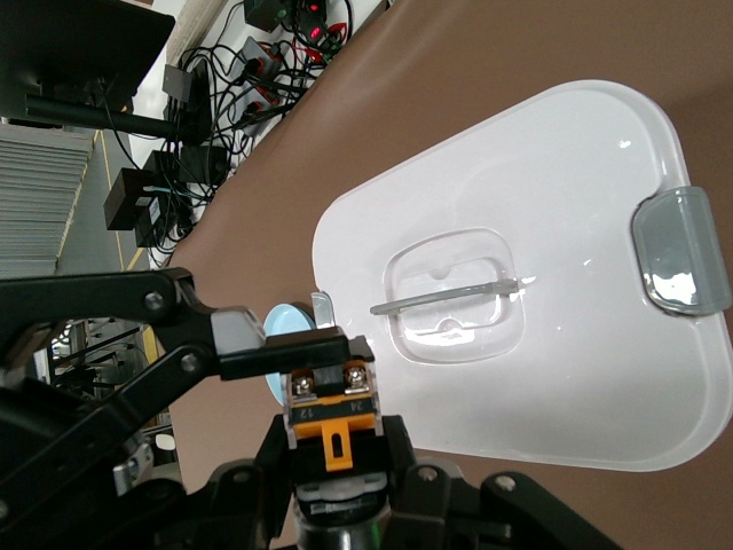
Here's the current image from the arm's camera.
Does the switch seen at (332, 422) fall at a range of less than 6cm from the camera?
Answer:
no
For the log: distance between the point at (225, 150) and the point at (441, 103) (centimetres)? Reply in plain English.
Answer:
That's roughly 57.0cm.
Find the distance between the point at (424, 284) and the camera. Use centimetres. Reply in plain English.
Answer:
It's roughly 35.6cm from the lens.
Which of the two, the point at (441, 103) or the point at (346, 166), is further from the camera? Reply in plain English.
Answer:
The point at (346, 166), it's more distant.
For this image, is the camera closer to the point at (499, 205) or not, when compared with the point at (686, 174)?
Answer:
no
